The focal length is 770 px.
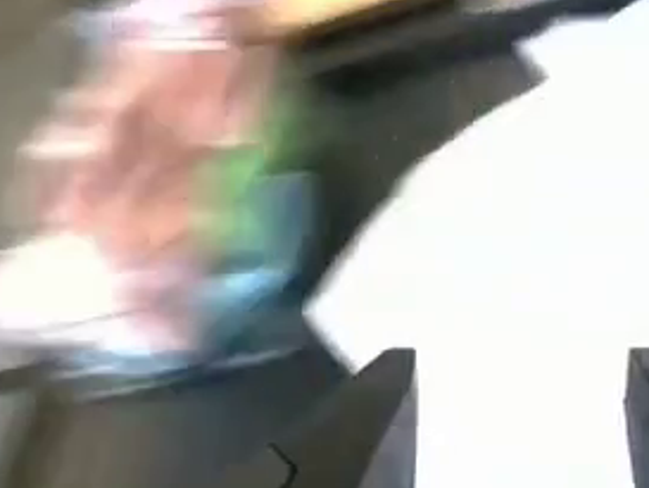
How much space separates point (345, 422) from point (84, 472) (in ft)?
1.226

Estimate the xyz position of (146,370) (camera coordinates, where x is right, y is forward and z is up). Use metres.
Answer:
(-0.093, 0.436, -0.068)

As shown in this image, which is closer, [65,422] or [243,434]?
[243,434]

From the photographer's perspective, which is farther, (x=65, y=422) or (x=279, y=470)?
(x=65, y=422)

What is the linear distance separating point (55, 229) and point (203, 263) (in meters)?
0.072

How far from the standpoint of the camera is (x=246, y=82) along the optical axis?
0.453m

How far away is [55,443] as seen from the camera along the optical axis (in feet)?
1.452

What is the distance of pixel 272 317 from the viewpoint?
431 millimetres

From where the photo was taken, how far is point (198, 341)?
427 millimetres

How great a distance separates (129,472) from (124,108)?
19.3 centimetres

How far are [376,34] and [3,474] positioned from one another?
1.197ft

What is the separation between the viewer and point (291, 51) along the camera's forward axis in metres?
0.593

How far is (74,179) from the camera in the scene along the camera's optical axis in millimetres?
424

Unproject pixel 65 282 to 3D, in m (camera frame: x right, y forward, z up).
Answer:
(-0.122, 0.397, -0.019)

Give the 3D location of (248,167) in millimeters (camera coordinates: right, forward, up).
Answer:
(-39, 435, 41)

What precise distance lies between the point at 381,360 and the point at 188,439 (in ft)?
1.063

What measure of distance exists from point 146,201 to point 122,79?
8.7cm

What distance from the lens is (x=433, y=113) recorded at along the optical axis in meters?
0.495

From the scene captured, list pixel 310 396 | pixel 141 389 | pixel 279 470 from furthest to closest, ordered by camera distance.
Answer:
1. pixel 141 389
2. pixel 310 396
3. pixel 279 470

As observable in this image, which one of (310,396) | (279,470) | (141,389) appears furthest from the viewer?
(141,389)

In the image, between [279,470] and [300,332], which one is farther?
[300,332]

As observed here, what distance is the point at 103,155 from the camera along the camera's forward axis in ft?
1.409

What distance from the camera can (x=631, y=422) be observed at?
95 millimetres
